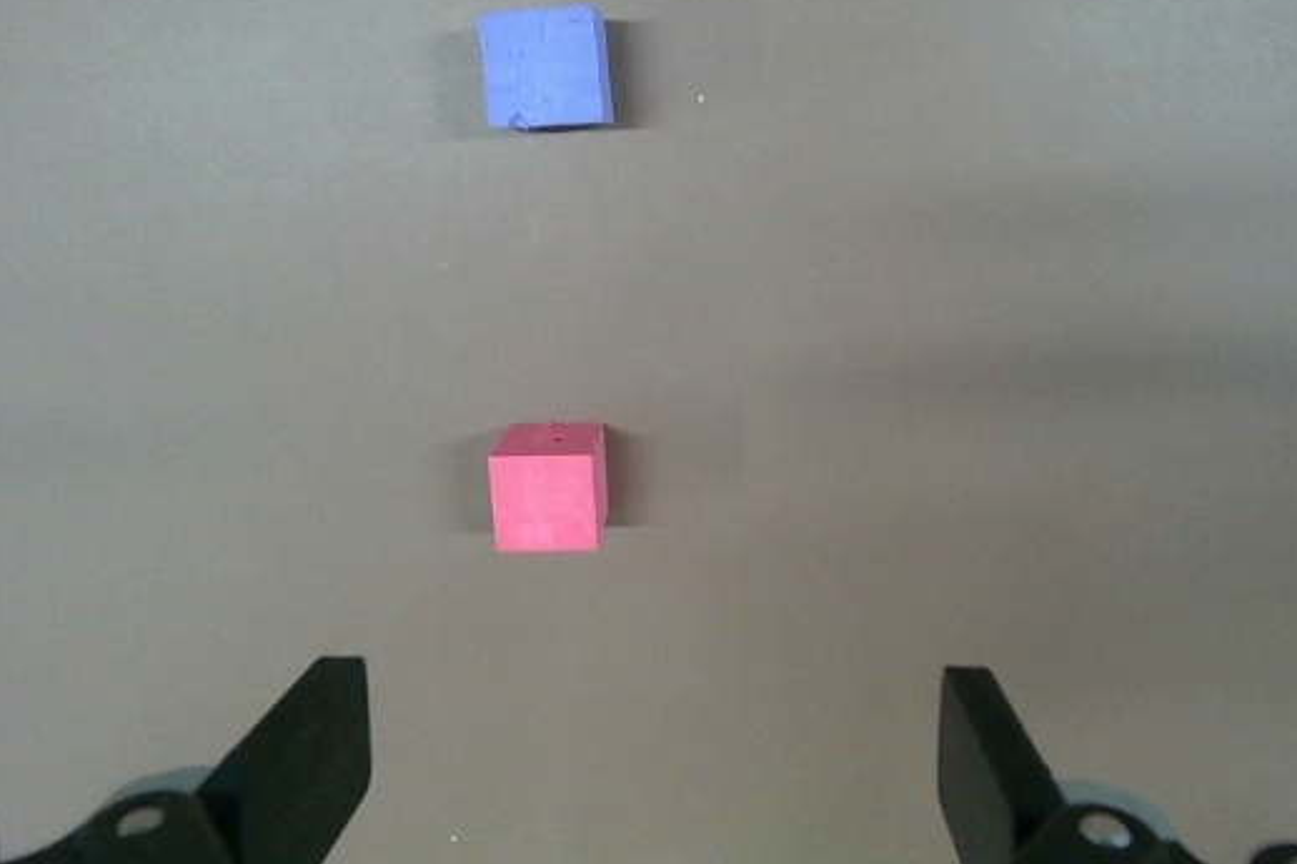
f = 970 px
Input: For the purple-blue cube located at (544,66) to reach the pinkish-red cube located at (549,489), which vertical direction in the image does it need to move?
Output: down
Input: Quick check: is the purple-blue cube located at (544,66) less than 3.4 centimeters wide? True or false?
Output: false
